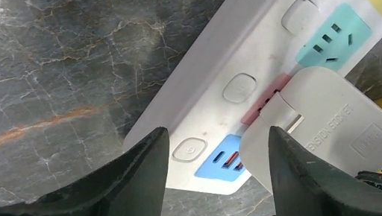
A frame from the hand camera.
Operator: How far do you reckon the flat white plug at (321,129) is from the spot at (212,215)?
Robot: About 17.1 cm.
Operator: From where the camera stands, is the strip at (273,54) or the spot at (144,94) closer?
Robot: The strip at (273,54).
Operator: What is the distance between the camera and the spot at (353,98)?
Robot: About 13.5 cm.
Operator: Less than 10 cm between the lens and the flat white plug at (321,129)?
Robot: No.
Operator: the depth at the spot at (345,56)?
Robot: About 16.0 cm.
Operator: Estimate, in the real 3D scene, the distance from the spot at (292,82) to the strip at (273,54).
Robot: About 1.9 cm.
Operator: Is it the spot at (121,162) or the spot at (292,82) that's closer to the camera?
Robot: The spot at (121,162).
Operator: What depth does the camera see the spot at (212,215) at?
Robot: About 28.6 cm.
